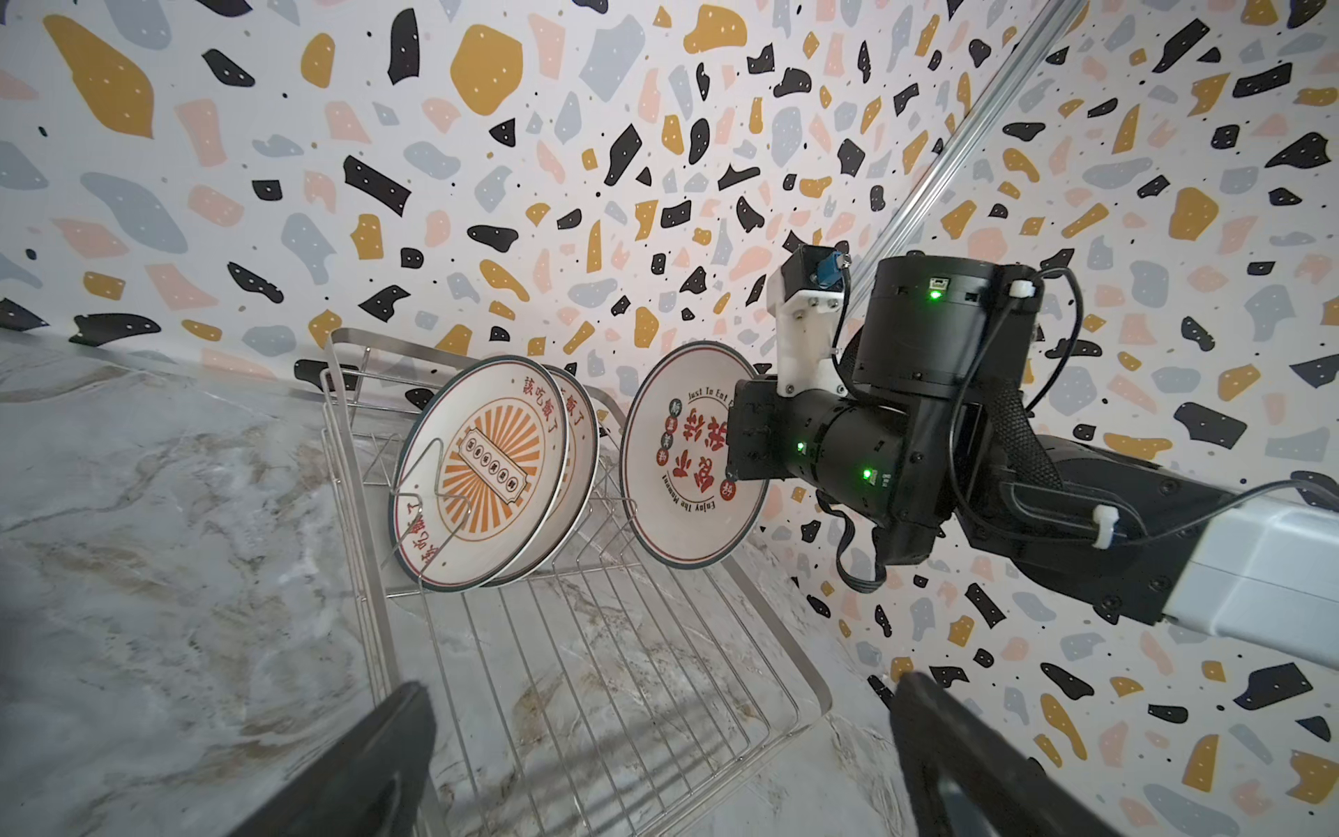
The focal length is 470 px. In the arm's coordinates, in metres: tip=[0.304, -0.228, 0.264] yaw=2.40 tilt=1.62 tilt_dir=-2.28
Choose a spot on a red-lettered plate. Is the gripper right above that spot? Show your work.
Red-lettered plate: at (681, 465)
Going straight down, the gripper lands: below the picture
Gap right in the picture ≈ 0.079 m
Gap up in the picture ≈ 0.334 m
Picture right, in the arm's axes = (cos(yaw), sin(yaw)) = (cos(2.40), sin(2.40)) = (-0.737, 0.675)
Picture up, in the arm's axes = (-sin(yaw), cos(yaw)) = (-0.675, -0.737)
Move = gap right × picture right + gap up × picture up = 0.079 × (-0.737, 0.675) + 0.334 × (-0.675, -0.737) = (-0.284, -0.193) m
New position = tip + move = (0.304, -0.228) + (-0.284, -0.193) = (0.020, -0.421) m
Length of the move = √((-0.284)² + (-0.193)²) = 0.343 m
Lined up (within 0.02 m)? 0.343 ≥ 0.02, so no
